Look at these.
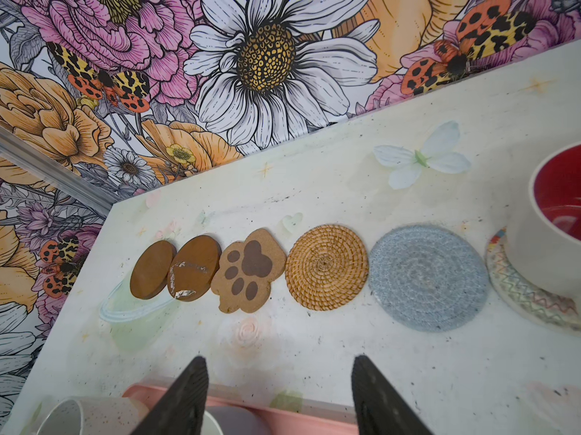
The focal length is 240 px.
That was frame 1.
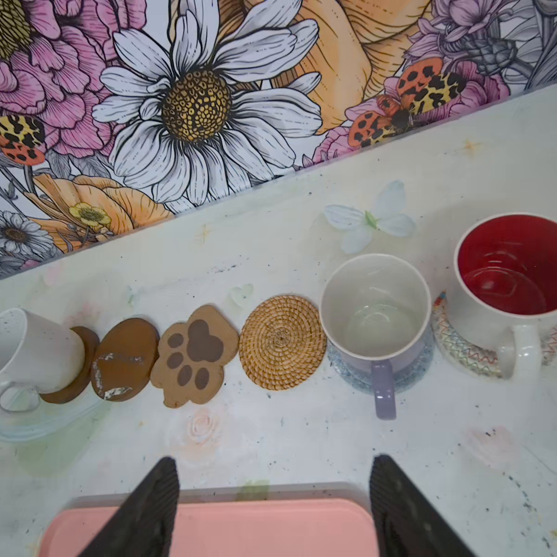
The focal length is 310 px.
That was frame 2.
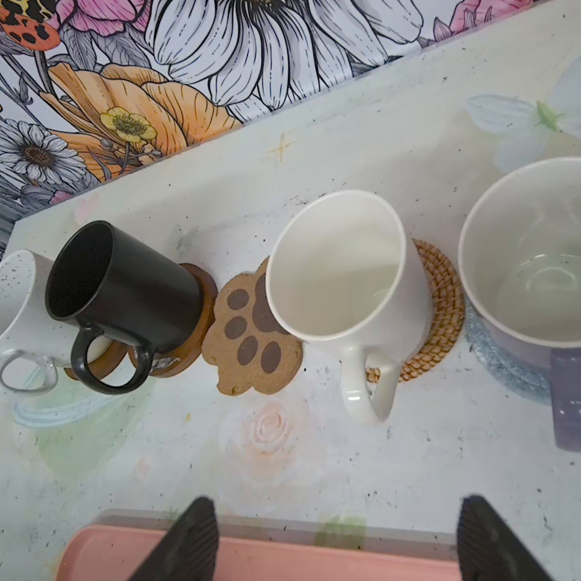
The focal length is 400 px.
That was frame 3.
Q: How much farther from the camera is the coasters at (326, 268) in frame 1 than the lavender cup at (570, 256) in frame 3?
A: 5.2 cm
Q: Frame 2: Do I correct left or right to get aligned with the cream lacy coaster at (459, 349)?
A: right
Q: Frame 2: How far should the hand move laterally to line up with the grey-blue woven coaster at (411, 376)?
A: right 13.4 cm
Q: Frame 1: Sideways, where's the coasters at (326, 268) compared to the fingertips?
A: right 6.2 cm
